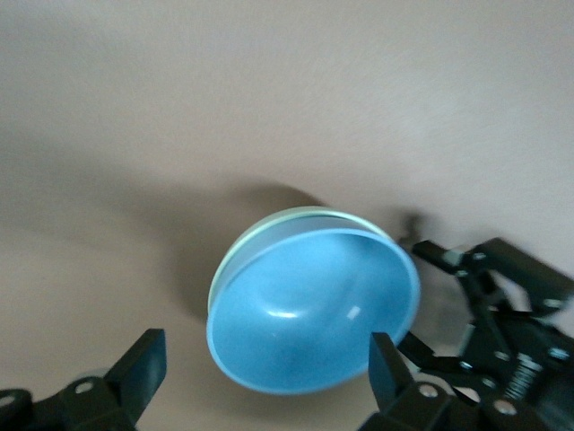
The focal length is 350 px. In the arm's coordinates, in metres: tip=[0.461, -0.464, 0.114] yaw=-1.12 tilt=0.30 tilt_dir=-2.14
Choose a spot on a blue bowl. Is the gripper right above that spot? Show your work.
Blue bowl: at (314, 310)
Spot straight below the gripper: (254, 260)
Offset right in the picture ≈ 0.044 m
Offset up in the picture ≈ -0.046 m
Picture right, in the arm's axes = (cos(yaw), sin(yaw)) = (cos(-1.12), sin(-1.12)) = (0.436, -0.900)
Picture up, in the arm's axes = (-sin(yaw), cos(yaw)) = (0.900, 0.436)
Move = offset right × picture right + offset up × picture up = 0.044 × (0.436, -0.900) + (-0.046) × (0.900, 0.436) = (-0.022, -0.060) m
Goal = tip + move = (0.461, -0.464) + (-0.022, -0.060) = (0.439, -0.524) m
Distance to move = √((-0.022)² + (-0.060)²) = 0.064 m
Lined up (within 0.02 m)? 0.064 ≥ 0.02, so no
